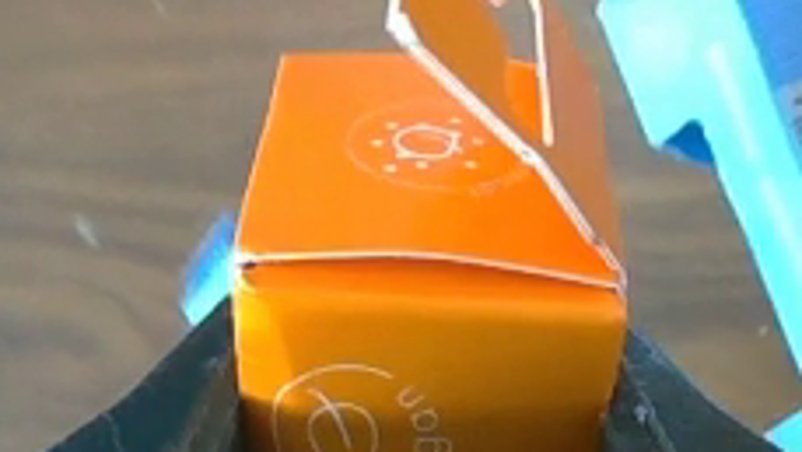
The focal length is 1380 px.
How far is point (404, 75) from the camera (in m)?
0.135
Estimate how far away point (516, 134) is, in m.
0.119
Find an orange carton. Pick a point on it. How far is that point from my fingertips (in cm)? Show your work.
Where the fingertips would meet: pixel (424, 320), depth ≈ 14.9 cm
Orange carton: pixel (429, 306), depth ≈ 10.5 cm
Ahead = object depth − fingertip depth = 10.5 − 14.9 = -4.4 cm
Right of the fingertips ≈ 0.1 cm
Down from the fingertips ≈ -0.6 cm
Straight-line distance = √(ahead² + right² + down²) = √((-4.4)² + 0.1² + (-0.6)²) = 4.4 cm
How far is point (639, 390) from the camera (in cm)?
11.0
